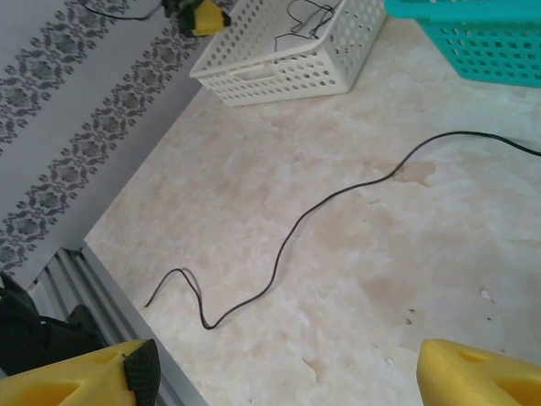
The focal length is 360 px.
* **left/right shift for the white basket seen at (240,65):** 57 mm to the left
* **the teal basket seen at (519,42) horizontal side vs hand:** right
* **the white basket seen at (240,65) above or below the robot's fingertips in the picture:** above
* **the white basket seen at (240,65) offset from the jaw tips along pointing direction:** 430 mm
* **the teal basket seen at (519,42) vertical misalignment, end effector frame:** 78 mm up
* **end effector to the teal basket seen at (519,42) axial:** 216 mm
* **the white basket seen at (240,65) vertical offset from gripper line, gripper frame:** 54 mm up
